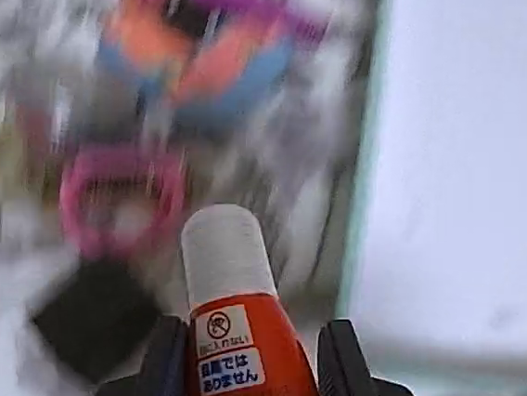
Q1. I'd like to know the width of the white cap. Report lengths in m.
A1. 0.018

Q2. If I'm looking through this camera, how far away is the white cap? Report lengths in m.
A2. 0.125

